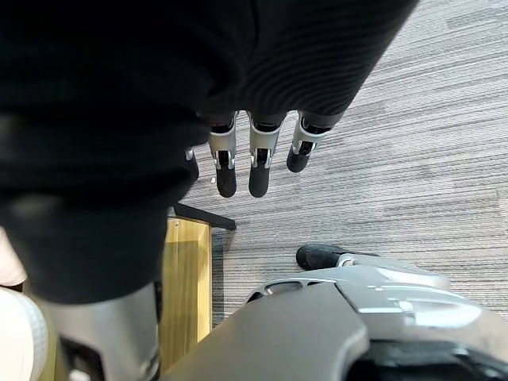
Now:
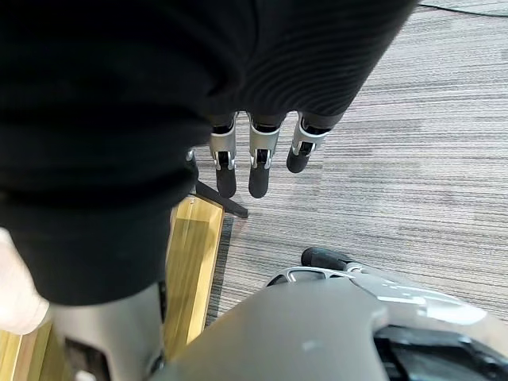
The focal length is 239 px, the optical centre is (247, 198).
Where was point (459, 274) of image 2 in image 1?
[452, 243]
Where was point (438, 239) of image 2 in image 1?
[424, 213]
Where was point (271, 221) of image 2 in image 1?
[260, 227]
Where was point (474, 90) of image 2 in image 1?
[428, 64]
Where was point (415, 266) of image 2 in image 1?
[408, 244]
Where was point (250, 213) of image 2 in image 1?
[238, 223]
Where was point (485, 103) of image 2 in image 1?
[441, 73]
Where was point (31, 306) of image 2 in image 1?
[11, 365]
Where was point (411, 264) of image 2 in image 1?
[403, 243]
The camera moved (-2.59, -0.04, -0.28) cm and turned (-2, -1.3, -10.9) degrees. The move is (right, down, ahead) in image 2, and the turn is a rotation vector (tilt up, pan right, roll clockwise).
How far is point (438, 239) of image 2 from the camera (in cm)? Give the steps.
Same point in image 1: (424, 213)
Lens distortion: small
Corrected for the turn = (424, 213) rotated by (2, 1.3, 10.9) degrees = (426, 239)
Shift in x = 426 - 438 = -12 px
Pixels from centre = 426 - 247 = 179 px
Depth = (focal length * move right - pixels from centre * move ahead) / shift = (239 * (-2.59) - 179 * (-0.28)) / (-12) = (-619.01 - (-50.12)) / (-12) = -568.89 / (-12) = 47.4 cm
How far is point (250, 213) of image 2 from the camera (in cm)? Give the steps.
Same point in image 1: (238, 223)
Lens distortion: small
Corrected for the turn = (238, 223) rotated by (2, 1.3, 10.9) degrees = (240, 213)
Shift in x = 240 - 250 = -10 px
Pixels from centre = 240 - 247 = -7 px
Depth = (focal length * move right - pixels from centre * move ahead) / shift = (239 * (-2.59) - (-7) * (-0.28)) / (-10) = (-619.01 - 1.96) / (-10) = -620.97 / (-10) = 62.1 cm
